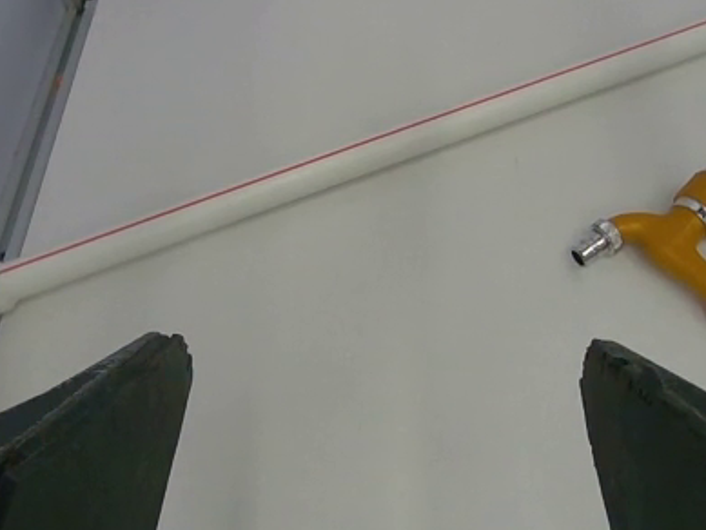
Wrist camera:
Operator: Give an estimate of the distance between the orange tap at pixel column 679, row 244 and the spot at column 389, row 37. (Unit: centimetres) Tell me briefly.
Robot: Best guess: 28.6 cm.
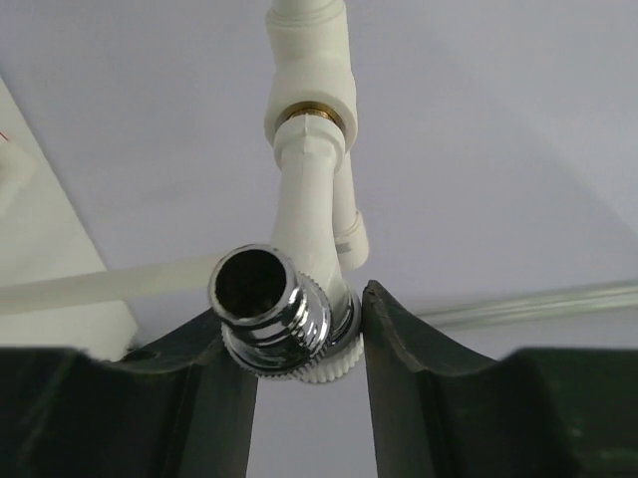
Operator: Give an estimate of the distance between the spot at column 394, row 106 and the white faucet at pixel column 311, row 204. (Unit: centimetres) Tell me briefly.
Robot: Best guess: 40.0 cm.
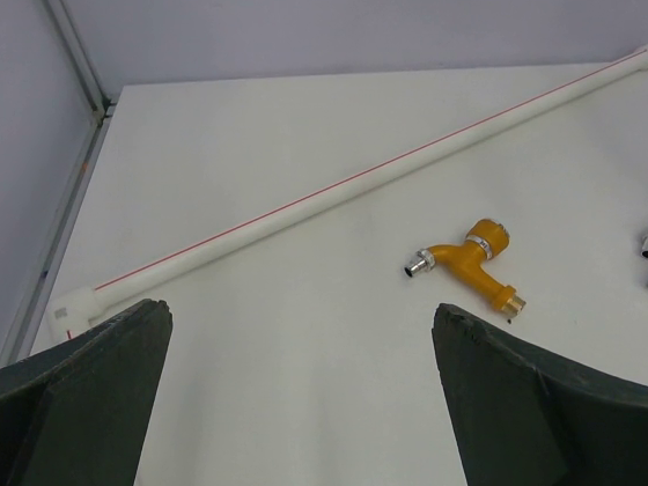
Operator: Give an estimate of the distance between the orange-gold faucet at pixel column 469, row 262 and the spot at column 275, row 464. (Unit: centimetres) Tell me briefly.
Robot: Best guess: 26.0 cm.
